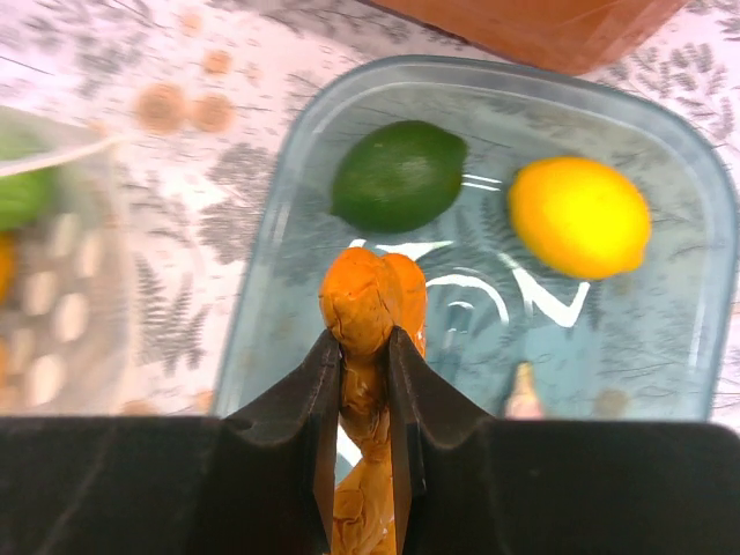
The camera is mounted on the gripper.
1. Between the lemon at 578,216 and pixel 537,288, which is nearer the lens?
the lemon at 578,216
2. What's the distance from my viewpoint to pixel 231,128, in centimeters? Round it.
33 cm
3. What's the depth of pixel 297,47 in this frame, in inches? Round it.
13 in
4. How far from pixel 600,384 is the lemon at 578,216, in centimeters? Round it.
13 cm
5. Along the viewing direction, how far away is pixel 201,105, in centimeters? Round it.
34 cm
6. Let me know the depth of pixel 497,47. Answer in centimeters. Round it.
31 cm
